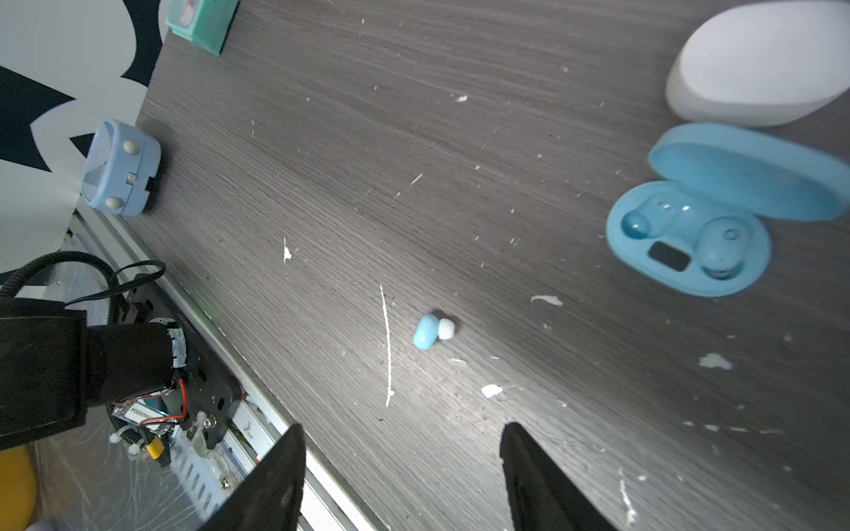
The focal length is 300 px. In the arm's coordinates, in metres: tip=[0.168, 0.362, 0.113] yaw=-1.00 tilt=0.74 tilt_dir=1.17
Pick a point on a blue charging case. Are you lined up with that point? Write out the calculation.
Blue charging case: at (686, 229)
Where the gripper would land if it went straight down: (478, 373)
Offset right in the image ≈ 0.102 m
Offset up in the image ≈ 0.071 m
Image right, in the arm's axes = (cos(yaw), sin(yaw)) = (cos(-1.00), sin(-1.00)) = (0.540, -0.841)
Image up, in the arm's axes = (-sin(yaw), cos(yaw)) = (0.841, 0.540)
Move = offset right * image right + offset up * image up = 0.102 * (0.540, -0.841) + 0.071 * (0.841, 0.540) = (0.115, -0.047) m
Target = tip + move = (0.168, 0.362) + (0.115, -0.047) = (0.283, 0.315) m
Length of the move = sqrt(0.115^2 + (-0.047)^2) = 0.124 m
Lined up (within 0.02 m)? 0.124 >= 0.02, so no
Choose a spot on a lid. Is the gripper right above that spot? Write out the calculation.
Lid: at (757, 183)
Where the gripper would land if it went straight down: (478, 373)
Offset right in the image ≈ 0.115 m
Offset up in the image ≈ 0.082 m
Image right, in the arm's axes = (cos(yaw), sin(yaw)) = (cos(-1.00), sin(-1.00)) = (0.540, -0.841)
Image up, in the arm's axes = (-sin(yaw), cos(yaw)) = (0.841, 0.540)
Move = offset right * image right + offset up * image up = 0.115 * (0.540, -0.841) + 0.082 * (0.841, 0.540) = (0.131, -0.052) m
Target = tip + move = (0.168, 0.362) + (0.131, -0.052) = (0.299, 0.310) m
Length of the move = sqrt(0.131^2 + (-0.052)^2) = 0.141 m
Lined up (within 0.02 m)? 0.141 >= 0.02, so no
